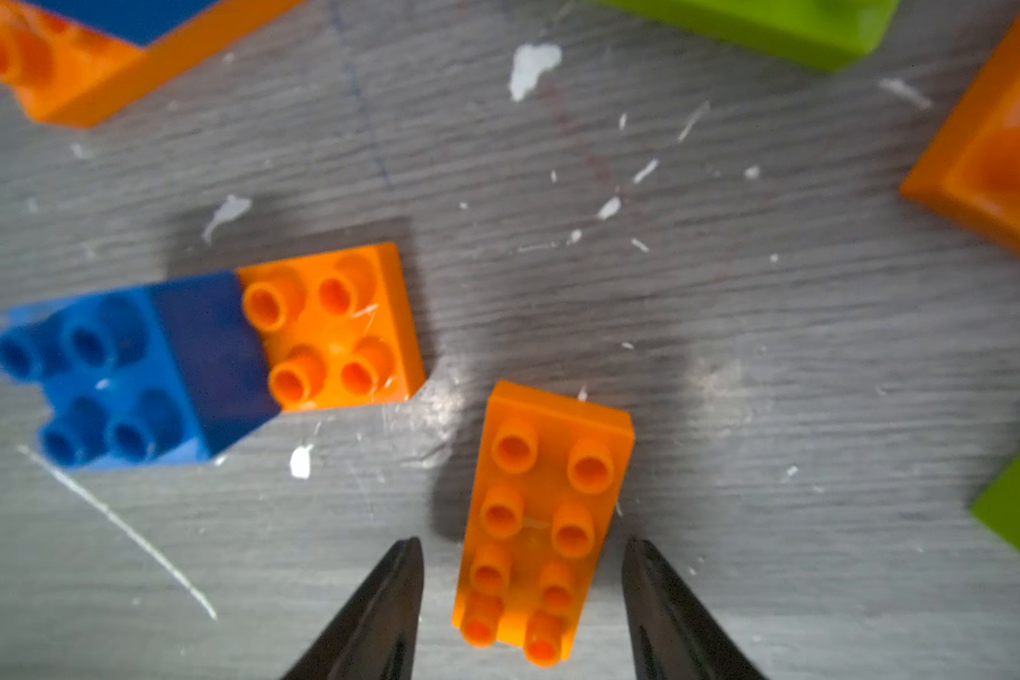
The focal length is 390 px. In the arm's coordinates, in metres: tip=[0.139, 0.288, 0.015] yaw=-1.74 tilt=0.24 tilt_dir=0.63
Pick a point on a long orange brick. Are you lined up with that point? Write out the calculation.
Long orange brick: at (548, 515)
Where the gripper would land: (537, 558)
Gap right in the picture ≈ 0.003 m
Gap up in the picture ≈ 0.017 m
Picture right, in the arm's axes = (cos(yaw), sin(yaw)) = (cos(-1.74), sin(-1.74)) = (-0.168, -0.986)
Picture up, in the arm's axes = (-sin(yaw), cos(yaw)) = (0.986, -0.168)
Move = gap right · picture right + gap up · picture up = 0.003 · (-0.168, -0.986) + 0.017 · (0.986, -0.168) = (0.016, -0.006) m
Target = tip + move = (0.139, 0.288) + (0.016, -0.006) = (0.155, 0.282) m
Distance to move = √(0.016² + (-0.006)²) = 0.017 m
Lined up (within 0.02 m)? 0.017 < 0.02, so yes
